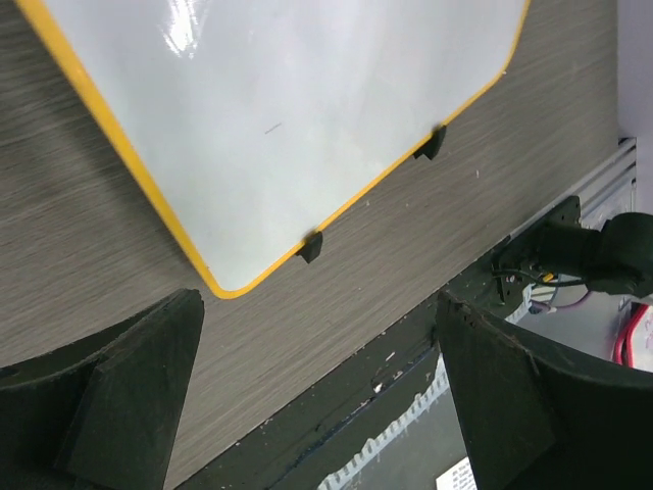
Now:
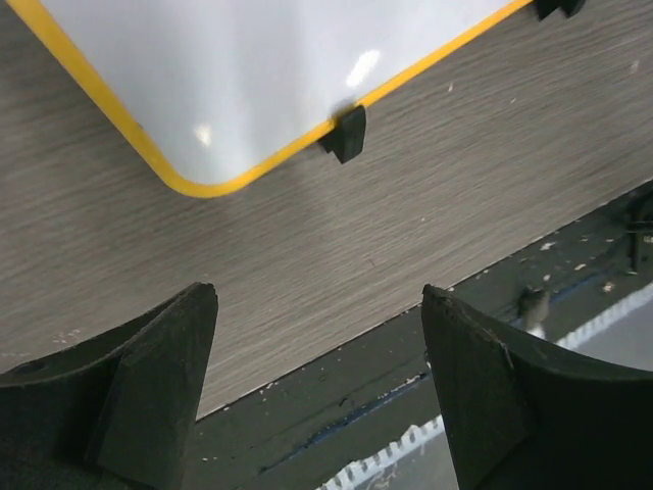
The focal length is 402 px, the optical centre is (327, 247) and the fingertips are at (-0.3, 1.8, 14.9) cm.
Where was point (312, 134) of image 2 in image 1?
[292, 250]
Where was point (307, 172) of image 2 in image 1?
[285, 269]
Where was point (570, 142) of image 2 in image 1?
[447, 224]
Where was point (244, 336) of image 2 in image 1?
[248, 386]
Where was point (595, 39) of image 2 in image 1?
[450, 161]
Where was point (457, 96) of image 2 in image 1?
[372, 207]
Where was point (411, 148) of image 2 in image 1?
[347, 244]
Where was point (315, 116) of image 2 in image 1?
[294, 241]
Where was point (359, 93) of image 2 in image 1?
[317, 223]
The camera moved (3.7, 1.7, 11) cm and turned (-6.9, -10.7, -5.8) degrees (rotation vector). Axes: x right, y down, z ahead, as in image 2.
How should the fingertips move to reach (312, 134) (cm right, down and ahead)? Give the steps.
Match in image 1: (292, 250)
Lens distortion: small
Without the rotation = (292, 250) rotated by (6.9, 10.7, 5.8) degrees = (370, 202)
Shift in y = 202 − 134 = 68 px
Pixels from centre = 202 − 247 = -45 px
Depth = (focal length × move down − pixels from centre × move ahead) ÷ shift = (402 × 1.7 − (-45) × 11) ÷ 68 = (683.4 − (-495)) ÷ 68 = 1178.4 ÷ 68 = 17.3 cm
Right of the camera = (x − centre x) × depth ÷ focal length = (312 − 327) × 17.3 ÷ 402 = -0.6 cm
Down from the camera = (y − centre y) × depth ÷ focal length = (134 − 247) × 17.3 ÷ 402 = -4.9 cm
From the fingertips = (right, down, depth) − fingertips = (-0.6, -4.9, 17.3) − (-0.3, 1.8, 14.9) = (-0.3, -6.7, 2.4) cm
Between the fingers? no
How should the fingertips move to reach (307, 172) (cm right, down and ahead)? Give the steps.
Match in image 1: (285, 269)
Lens distortion: small
Without the rotation = (285, 269) rotated by (6.9, 10.7, 5.8) degrees = (361, 220)
Shift in x = 361 − 307 = 54 px
Pixels from centre = 361 − 327 = 34 px
Depth = (focal length × move right − pixels from centre × move ahead) ÷ shift = (402 × 3.7 − 34 × 11) ÷ 54 = (1487.4 − 374) ÷ 54 = 1113.4 ÷ 54 = 20.6 cm
Right of the camera = (x − centre x) × depth ÷ focal length = (307 − 327) × 20.6 ÷ 402 = -1.0 cm
Down from the camera = (y − centre y) × depth ÷ focal length = (172 − 247) × 20.6 ÷ 402 = -3.8 cm
From the fingertips = (right, down, depth) − fingertips = (-1.0, -3.8, 20.6) − (-0.3, 1.8, 14.9) = (-0.7, -5.6, 5.7) cm
Between the fingers? no
